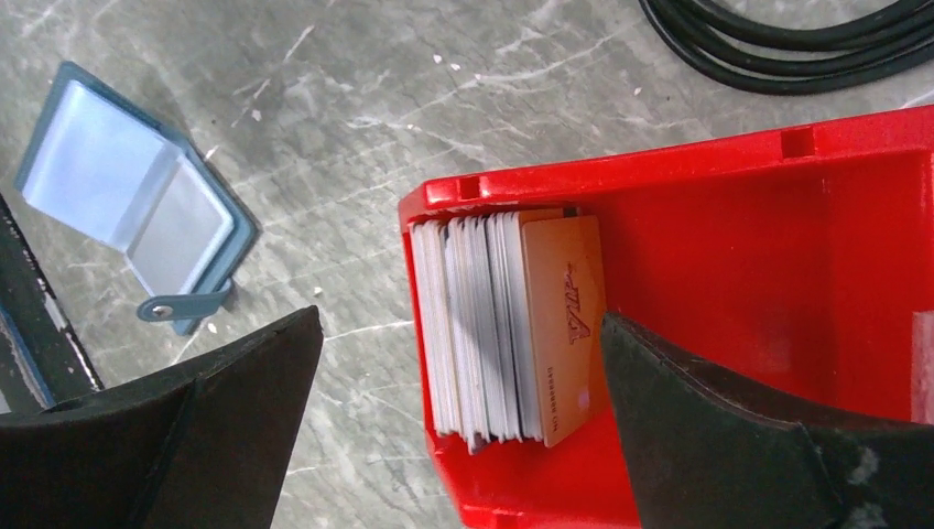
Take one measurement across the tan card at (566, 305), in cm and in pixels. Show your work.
True size ~ 8.5 cm
Endpoints: (558, 218), (579, 427)
Size in the image = sqrt((579 - 558)**2 + (427 - 218)**2) = 210 px
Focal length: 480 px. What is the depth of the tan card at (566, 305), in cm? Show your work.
Distance = focal length * true size / size in the image = 480 * 8.5 / 210 = 19.4 cm
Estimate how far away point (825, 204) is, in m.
0.181
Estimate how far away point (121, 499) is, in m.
0.067
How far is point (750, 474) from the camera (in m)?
0.067
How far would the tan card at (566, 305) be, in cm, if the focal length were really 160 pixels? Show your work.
Distance = focal length * true size / size in the image = 160 * 8.5 / 210 = 6.5 cm
